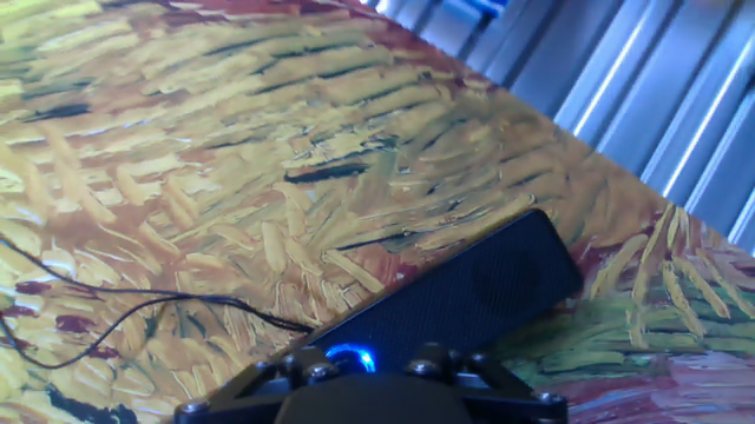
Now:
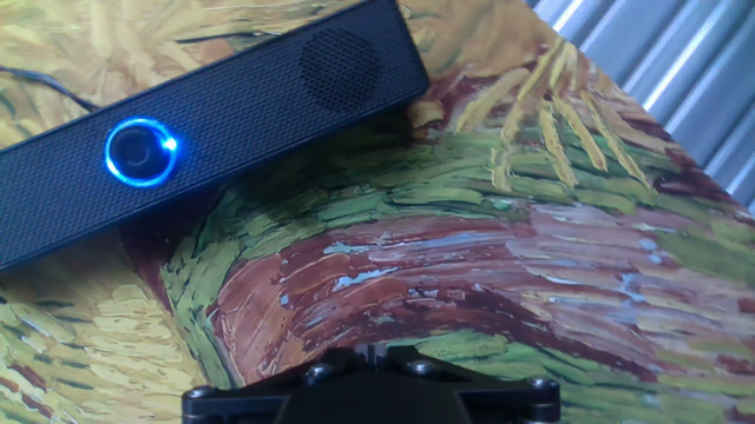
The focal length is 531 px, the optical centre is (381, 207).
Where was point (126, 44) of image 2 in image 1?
[296, 257]
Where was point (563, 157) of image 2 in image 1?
[689, 310]
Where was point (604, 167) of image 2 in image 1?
[727, 315]
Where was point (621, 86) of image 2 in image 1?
[729, 238]
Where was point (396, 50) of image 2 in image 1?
[552, 256]
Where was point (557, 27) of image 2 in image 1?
[664, 194]
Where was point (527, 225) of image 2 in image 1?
[668, 377]
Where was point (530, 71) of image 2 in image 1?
[648, 236]
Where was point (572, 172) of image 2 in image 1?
[700, 323]
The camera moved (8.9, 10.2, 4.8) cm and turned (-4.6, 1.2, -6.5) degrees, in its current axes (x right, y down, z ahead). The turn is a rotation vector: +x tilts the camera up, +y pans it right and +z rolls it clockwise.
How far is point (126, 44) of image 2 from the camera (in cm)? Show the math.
In image 1: (296, 257)
Lens distortion: small
With the camera's turn undone = (296, 257) rotated by (4.6, -1.2, 6.5) degrees = (282, 204)
Disparity in y = 204 - 44 = 160 px
Pixels from centre = 204 - 207 = -3 px
Depth = (focal length * move down - pixels from centre * move ahead) / disparity = (531 * 10.2 - (-3) * 4.8) / 160 = (5416.2 - (-14.4)) / 160 = 5430.6 / 160 = 33.9 cm
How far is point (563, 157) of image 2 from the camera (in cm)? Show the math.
In image 1: (689, 310)
Lens distortion: small
With the camera's turn undone = (689, 310) rotated by (4.6, -1.2, 6.5) degrees = (659, 298)
Disparity in y = 298 - 157 = 141 px
Pixels from centre = 298 - 207 = 91 px
Depth = (focal length * move down - pixels from centre * move ahead) / disparity = (531 * 10.2 - 91 * 4.8) / 141 = (5416.2 - 436.8) / 141 = 4979.4 / 141 = 35.3 cm
